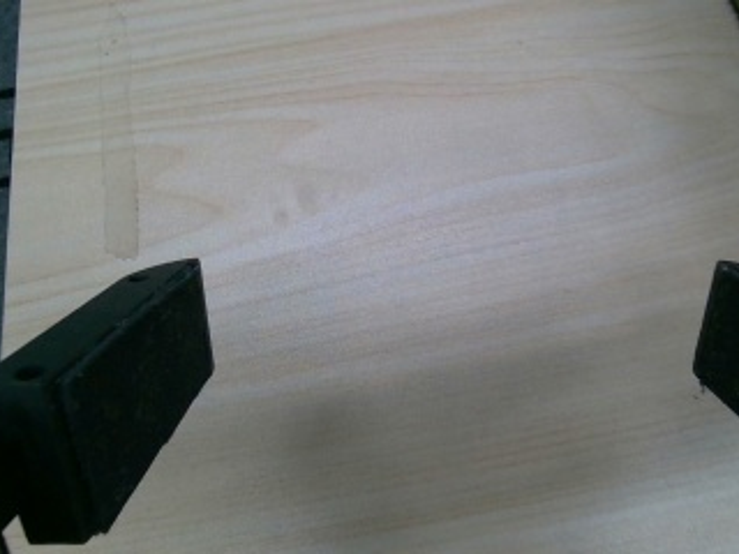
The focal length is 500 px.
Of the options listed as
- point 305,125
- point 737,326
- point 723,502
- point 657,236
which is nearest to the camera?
point 737,326

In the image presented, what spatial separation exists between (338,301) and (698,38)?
0.14 metres

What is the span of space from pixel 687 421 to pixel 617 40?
0.11 meters

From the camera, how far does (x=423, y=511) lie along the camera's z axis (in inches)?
4.57

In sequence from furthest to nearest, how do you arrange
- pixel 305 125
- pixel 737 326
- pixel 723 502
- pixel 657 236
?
1. pixel 305 125
2. pixel 657 236
3. pixel 723 502
4. pixel 737 326

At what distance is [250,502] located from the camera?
0.398 feet

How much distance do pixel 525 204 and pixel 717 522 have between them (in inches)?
3.53

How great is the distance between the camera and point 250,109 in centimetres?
15.4

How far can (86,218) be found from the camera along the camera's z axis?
14.9 centimetres

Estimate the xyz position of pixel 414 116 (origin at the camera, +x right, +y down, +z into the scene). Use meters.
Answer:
(0.014, -0.047, 0.147)

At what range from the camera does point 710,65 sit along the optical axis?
141 millimetres

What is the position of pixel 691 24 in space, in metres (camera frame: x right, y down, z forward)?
(0.101, -0.079, 0.146)

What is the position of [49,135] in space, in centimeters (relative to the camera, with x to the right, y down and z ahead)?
(-9.5, -4.2, 15.9)

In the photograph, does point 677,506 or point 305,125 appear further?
point 305,125

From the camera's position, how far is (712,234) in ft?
0.41

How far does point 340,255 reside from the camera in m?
0.14

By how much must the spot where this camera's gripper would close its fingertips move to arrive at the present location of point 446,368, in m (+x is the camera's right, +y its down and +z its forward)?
(-0.001, 0.021, 0.015)

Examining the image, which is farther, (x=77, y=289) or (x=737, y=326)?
(x=77, y=289)

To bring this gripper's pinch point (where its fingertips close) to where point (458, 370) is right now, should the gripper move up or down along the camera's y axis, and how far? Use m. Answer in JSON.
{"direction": "down", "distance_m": 0.021}

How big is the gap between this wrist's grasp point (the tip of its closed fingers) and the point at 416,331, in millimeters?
24

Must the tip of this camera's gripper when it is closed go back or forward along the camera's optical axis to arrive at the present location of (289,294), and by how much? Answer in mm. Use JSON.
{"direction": "forward", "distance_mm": 25}

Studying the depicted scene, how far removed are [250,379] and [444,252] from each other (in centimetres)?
6.0

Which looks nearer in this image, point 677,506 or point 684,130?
point 677,506

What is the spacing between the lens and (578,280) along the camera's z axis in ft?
0.42

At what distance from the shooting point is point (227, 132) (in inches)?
6.00

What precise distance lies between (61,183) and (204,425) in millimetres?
84

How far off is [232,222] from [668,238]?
0.12 m
